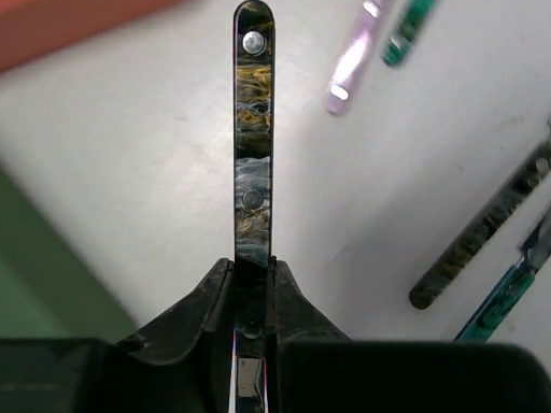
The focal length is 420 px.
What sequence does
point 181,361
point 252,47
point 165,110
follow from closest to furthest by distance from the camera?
1. point 181,361
2. point 252,47
3. point 165,110

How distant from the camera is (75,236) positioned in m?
0.275

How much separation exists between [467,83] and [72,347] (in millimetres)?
251

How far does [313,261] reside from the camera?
0.848 feet

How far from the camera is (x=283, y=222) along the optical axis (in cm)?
25.8

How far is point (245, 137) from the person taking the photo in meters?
0.120

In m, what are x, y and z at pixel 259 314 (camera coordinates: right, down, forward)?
(-0.005, 0.033, 0.128)

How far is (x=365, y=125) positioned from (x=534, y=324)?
154 millimetres

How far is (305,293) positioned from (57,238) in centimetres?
16.4

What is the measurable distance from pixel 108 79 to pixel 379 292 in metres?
0.211

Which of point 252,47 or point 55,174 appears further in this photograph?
point 55,174

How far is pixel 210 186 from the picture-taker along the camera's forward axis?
0.855 ft

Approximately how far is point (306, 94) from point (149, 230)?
129 mm

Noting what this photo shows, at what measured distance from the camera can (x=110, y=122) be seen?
0.263 metres

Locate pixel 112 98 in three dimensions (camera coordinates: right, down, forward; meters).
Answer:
(-0.101, -0.067, 0.261)

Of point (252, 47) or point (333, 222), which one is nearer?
point (252, 47)

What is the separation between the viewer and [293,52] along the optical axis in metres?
0.246

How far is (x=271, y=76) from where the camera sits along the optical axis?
0.116m

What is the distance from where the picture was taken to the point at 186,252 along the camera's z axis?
0.877 feet

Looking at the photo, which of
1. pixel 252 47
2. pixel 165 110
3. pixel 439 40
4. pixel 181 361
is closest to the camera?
pixel 181 361

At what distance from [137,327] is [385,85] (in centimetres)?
21.8

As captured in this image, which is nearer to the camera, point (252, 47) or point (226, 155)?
point (252, 47)

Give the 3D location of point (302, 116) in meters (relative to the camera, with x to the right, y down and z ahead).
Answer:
(0.016, -0.052, 0.249)
